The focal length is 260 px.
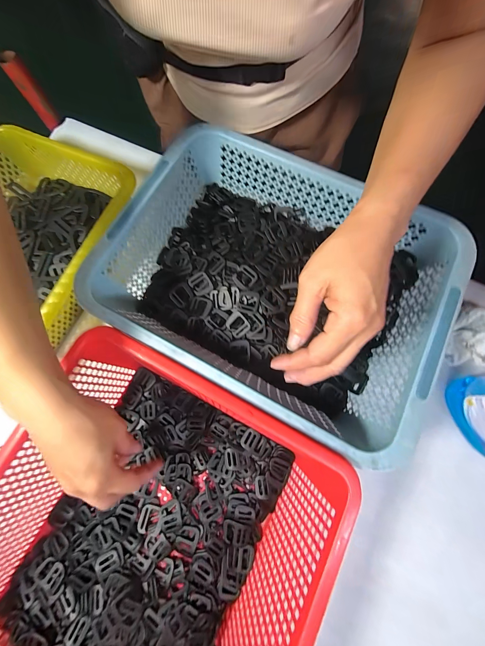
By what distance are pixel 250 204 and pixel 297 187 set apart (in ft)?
0.267

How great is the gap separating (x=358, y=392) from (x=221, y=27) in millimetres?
381

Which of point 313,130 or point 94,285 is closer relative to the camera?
point 94,285

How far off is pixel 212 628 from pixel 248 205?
20.93 inches

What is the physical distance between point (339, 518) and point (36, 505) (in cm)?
32.7

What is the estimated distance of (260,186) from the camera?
372mm

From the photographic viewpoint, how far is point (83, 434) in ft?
0.686

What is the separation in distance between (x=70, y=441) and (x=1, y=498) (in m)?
0.135

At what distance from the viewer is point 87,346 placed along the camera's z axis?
0.259 meters

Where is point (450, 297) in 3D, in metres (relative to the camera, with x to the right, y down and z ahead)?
(0.223, -0.031, 0.281)

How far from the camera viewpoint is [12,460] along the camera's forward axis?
0.817 feet

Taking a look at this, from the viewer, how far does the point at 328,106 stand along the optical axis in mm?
366

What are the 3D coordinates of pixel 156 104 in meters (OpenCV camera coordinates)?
(-0.149, -0.383, 0.413)

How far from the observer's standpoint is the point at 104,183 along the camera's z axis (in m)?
0.391

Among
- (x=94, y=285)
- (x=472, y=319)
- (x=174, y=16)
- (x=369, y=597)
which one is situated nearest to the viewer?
(x=174, y=16)

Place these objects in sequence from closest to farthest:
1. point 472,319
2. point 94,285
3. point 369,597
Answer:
point 94,285 → point 369,597 → point 472,319

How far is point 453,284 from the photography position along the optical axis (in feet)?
0.928

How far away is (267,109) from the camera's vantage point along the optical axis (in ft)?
1.081

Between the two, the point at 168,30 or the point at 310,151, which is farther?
the point at 310,151

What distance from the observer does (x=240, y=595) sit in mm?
323

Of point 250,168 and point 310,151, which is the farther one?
point 310,151

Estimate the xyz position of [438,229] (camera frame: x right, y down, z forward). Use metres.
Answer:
(0.243, -0.119, 0.317)

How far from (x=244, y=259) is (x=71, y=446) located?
287 mm
